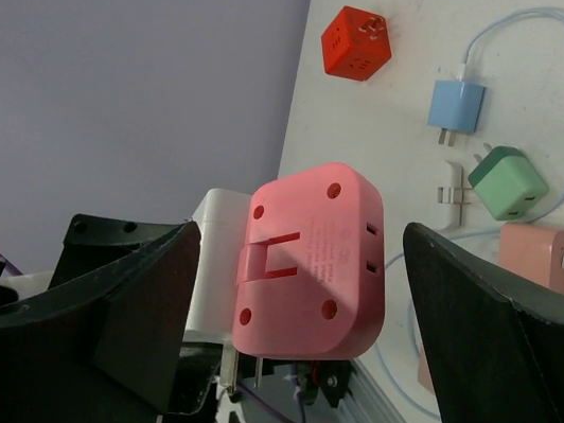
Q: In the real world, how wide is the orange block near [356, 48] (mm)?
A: 89 millimetres
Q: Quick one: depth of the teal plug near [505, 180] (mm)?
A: 308 millimetres
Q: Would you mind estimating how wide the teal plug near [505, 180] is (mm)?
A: 45 millimetres
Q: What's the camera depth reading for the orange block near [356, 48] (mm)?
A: 468 millimetres
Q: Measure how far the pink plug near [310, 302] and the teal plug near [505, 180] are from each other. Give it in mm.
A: 234 millimetres
